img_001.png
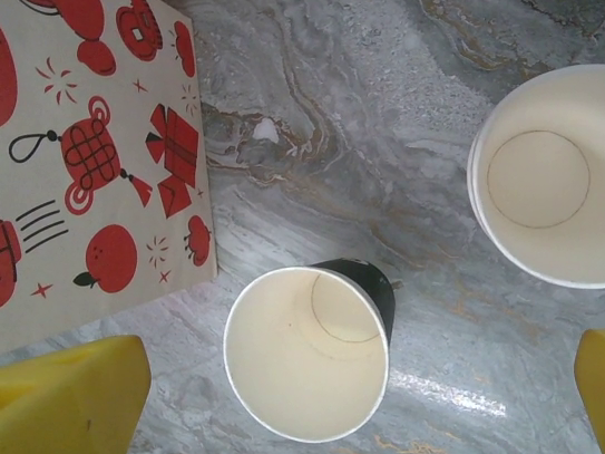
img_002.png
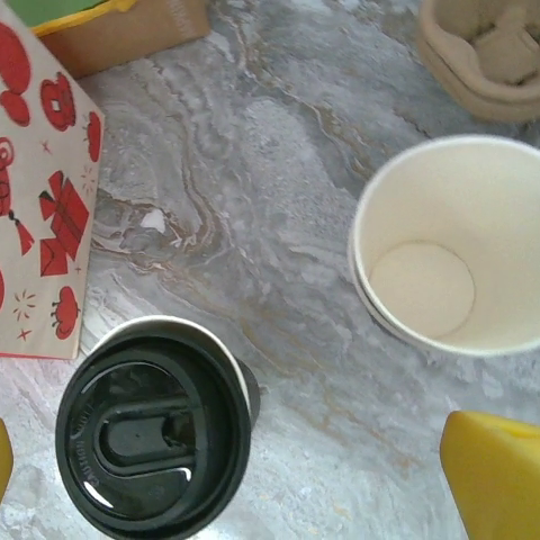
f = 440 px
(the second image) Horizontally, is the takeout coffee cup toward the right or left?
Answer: Left.
